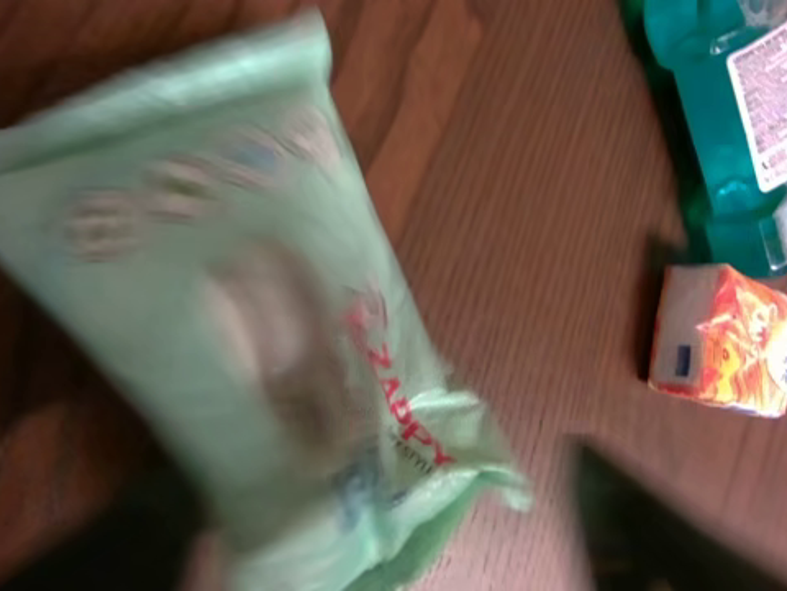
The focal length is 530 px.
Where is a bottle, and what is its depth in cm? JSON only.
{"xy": [766, 212], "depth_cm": 21.4}
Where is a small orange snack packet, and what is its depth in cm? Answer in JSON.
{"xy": [730, 322], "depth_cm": 19.9}
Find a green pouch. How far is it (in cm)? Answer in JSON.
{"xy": [166, 204], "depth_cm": 10.3}
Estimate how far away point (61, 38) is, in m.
0.116
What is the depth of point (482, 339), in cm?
17.4
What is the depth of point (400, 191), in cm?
15.9
